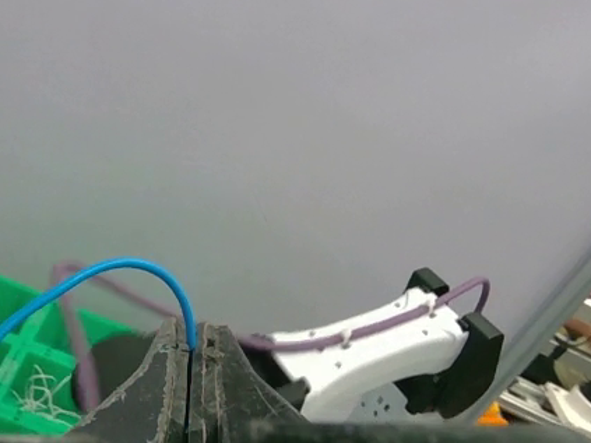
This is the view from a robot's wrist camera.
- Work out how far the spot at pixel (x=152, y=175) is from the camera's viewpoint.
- 875 millimetres
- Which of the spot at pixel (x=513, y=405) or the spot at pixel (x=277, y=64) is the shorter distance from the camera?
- The spot at pixel (x=277, y=64)
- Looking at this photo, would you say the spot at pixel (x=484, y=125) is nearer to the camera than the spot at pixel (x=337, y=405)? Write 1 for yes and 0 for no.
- 0
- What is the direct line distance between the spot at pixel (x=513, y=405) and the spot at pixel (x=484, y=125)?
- 868 millimetres
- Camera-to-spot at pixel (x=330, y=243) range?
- 906 millimetres
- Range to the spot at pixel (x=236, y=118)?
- 842 millimetres
